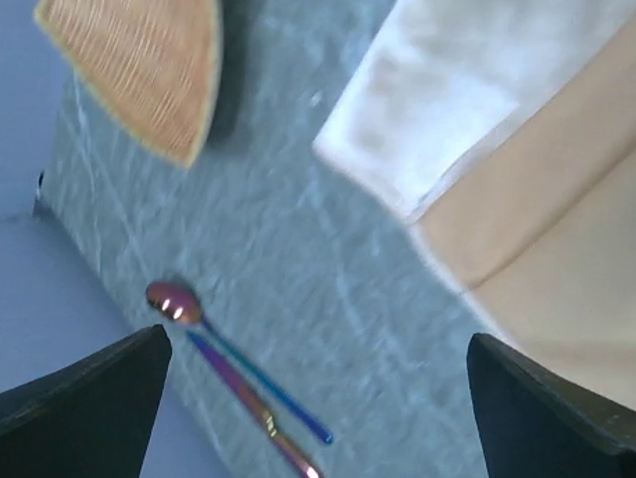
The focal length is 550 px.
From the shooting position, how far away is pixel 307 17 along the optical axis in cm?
34.6

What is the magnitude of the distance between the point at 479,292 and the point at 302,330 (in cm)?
14.6

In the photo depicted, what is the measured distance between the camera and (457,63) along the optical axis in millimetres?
287

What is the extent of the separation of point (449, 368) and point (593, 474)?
25.7cm

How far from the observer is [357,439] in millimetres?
381

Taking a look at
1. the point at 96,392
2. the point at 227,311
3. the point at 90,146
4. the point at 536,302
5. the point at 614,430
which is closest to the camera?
the point at 614,430

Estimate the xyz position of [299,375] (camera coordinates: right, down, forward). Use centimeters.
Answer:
(-1.4, 10.4, 40.8)

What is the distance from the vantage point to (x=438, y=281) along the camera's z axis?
1.038 feet

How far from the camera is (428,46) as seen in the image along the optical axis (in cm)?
29.6

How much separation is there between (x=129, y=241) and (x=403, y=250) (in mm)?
306

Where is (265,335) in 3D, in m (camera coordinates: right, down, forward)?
(-0.041, 0.076, 0.424)

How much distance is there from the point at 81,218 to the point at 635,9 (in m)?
0.527

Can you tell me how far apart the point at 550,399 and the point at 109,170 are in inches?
20.04

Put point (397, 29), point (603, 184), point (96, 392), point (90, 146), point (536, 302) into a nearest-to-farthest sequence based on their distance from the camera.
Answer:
point (96, 392) → point (603, 184) → point (536, 302) → point (397, 29) → point (90, 146)

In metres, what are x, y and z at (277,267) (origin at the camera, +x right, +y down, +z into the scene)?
(-0.030, 0.021, 0.402)

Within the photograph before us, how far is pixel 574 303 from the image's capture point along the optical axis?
26.7cm

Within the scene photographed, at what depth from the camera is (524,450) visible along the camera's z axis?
0.327 ft

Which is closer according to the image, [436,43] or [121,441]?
[121,441]

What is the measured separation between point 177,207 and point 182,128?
0.280 ft

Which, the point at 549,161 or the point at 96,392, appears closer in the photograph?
the point at 96,392

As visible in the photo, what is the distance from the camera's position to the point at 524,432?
100 mm

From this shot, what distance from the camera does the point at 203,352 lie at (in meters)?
0.478
